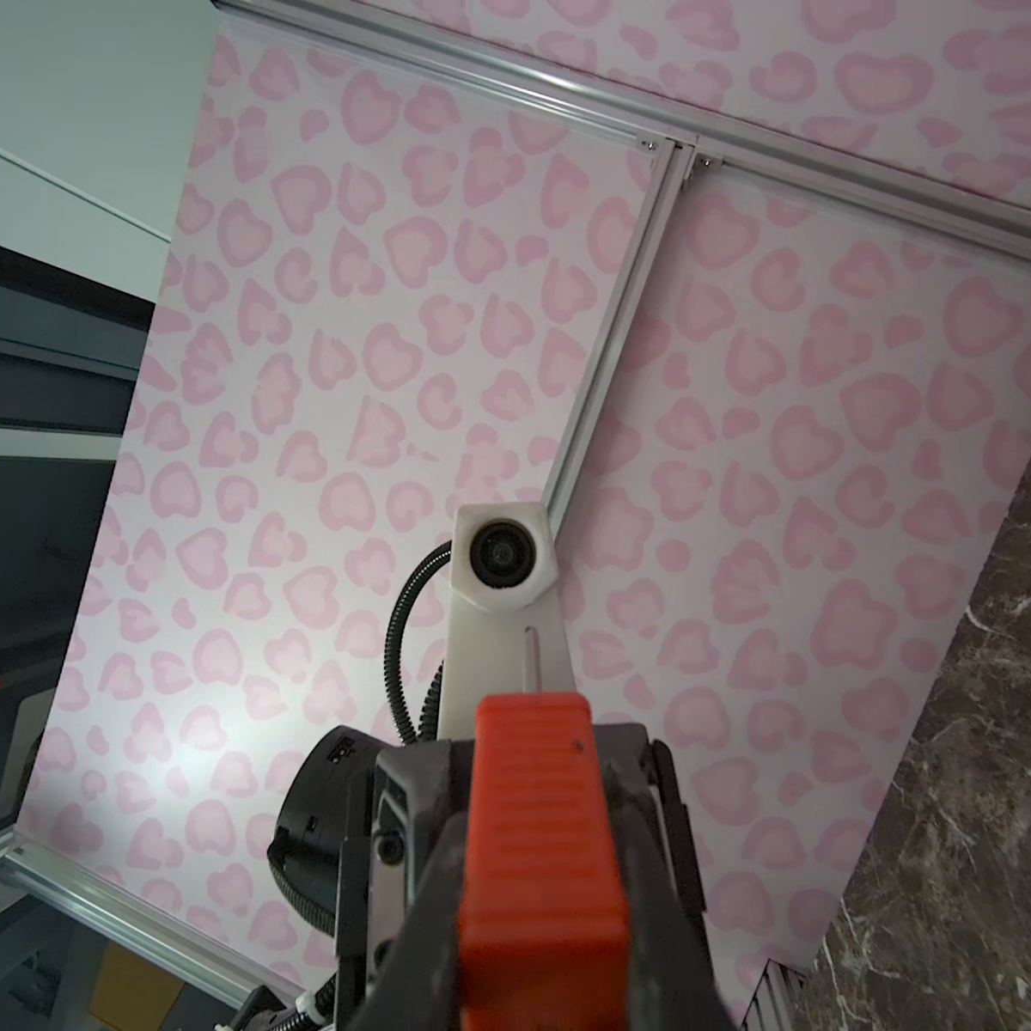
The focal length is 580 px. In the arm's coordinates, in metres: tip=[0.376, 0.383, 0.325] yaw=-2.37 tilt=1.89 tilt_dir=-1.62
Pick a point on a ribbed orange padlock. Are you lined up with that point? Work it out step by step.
Ribbed orange padlock: pixel (542, 849)
Where the gripper would land, going straight down: right of the picture
Offset right in the picture ≈ 0.002 m
Offset up in the picture ≈ -0.023 m
Picture right, in the arm's axes = (cos(yaw), sin(yaw)) = (cos(-2.37), sin(-2.37)) = (-0.717, -0.697)
Picture up, in the arm's axes = (-sin(yaw), cos(yaw)) = (0.697, -0.717)
Move = offset right × picture right + offset up × picture up = 0.002 × (-0.717, -0.697) + (-0.023) × (0.697, -0.717) = (-0.017, 0.015) m
Target = tip + move = (0.376, 0.383) + (-0.017, 0.015) = (0.359, 0.398) m
Length of the move = √((-0.017)² + 0.015²) = 0.023 m
Lined up (within 0.02 m)? 0.023 ≥ 0.02, so no
